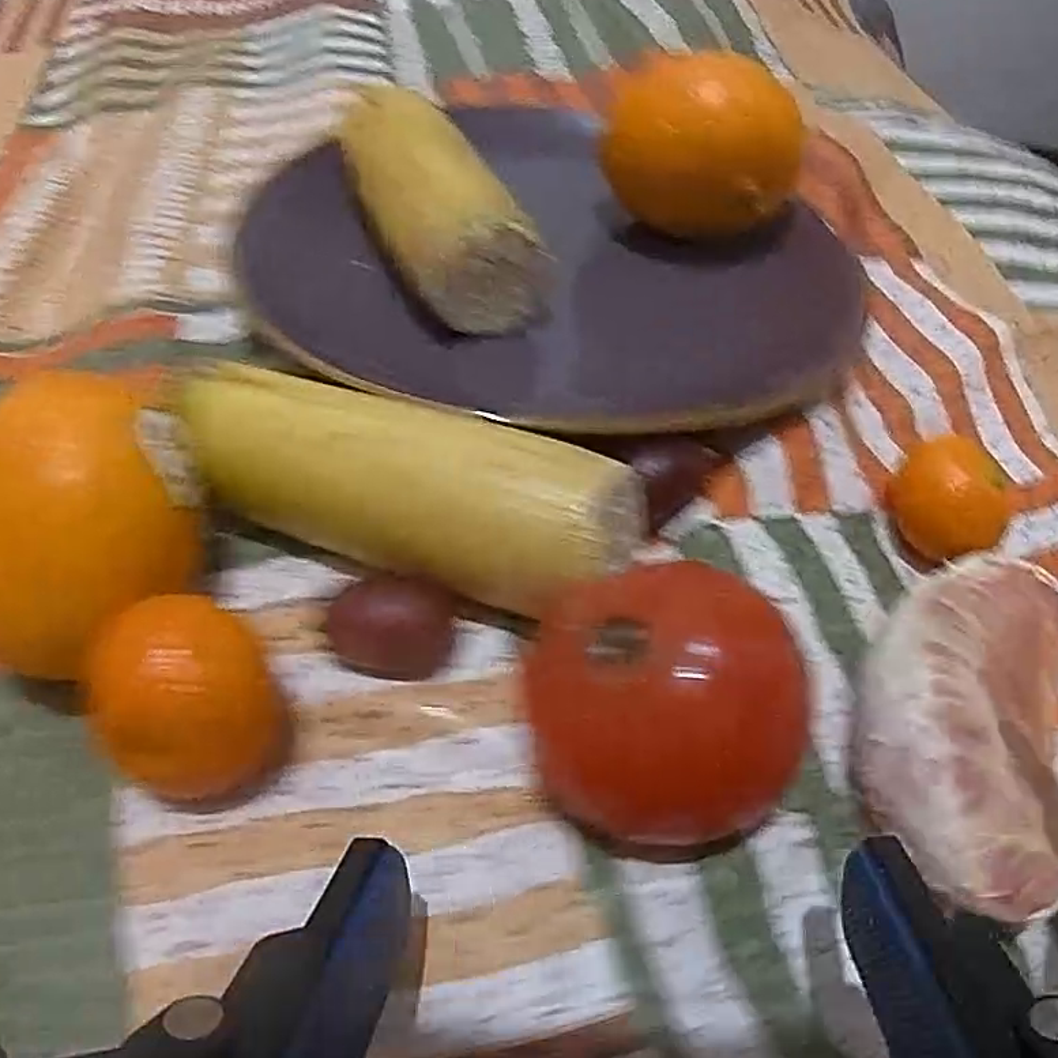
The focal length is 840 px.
**If this photo were turned upside down, would the red tomato at (x=662, y=680) show up to the right or left of the orange at (x=71, y=496)?**
Left.

**Suppose the image is rotated 180 degrees. Which of the orange at (x=71, y=496) or the red tomato at (x=662, y=680) would end up nearer the top edge?**
The red tomato.

**To guide a person at the camera from the red tomato at (x=662, y=680) to the orange at (x=71, y=496), do I say go left or right?**
Left.

